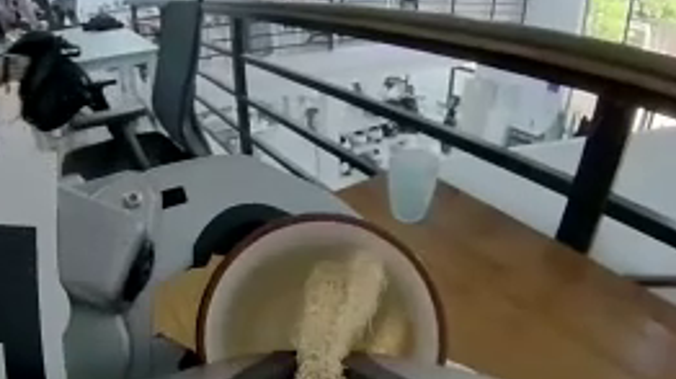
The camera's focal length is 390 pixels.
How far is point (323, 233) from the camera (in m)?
0.13
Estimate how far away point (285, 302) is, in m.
0.13
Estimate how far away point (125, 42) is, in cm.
234.8
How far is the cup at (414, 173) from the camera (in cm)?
61.8
